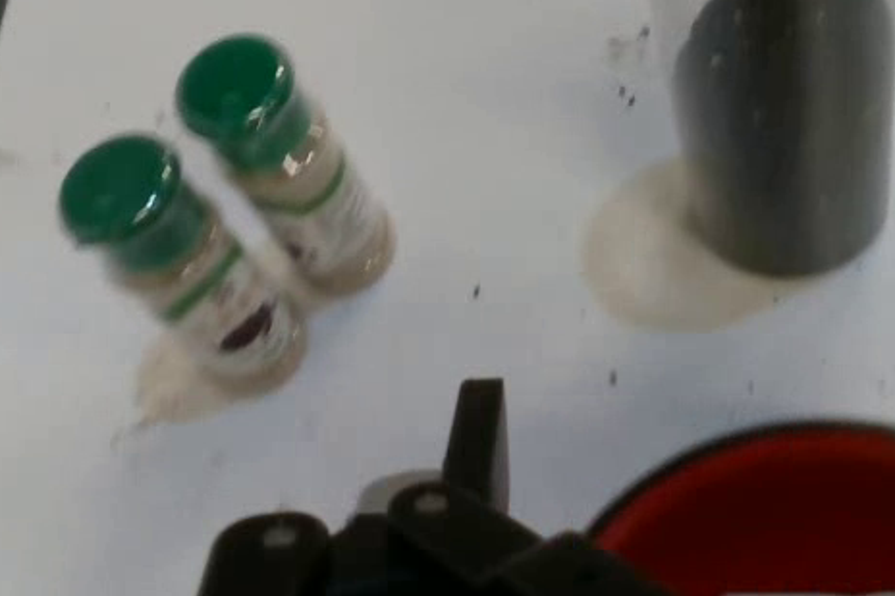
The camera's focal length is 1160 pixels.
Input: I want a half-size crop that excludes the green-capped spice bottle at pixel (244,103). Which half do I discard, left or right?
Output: Left
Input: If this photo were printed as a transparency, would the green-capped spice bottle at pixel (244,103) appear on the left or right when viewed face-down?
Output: Right
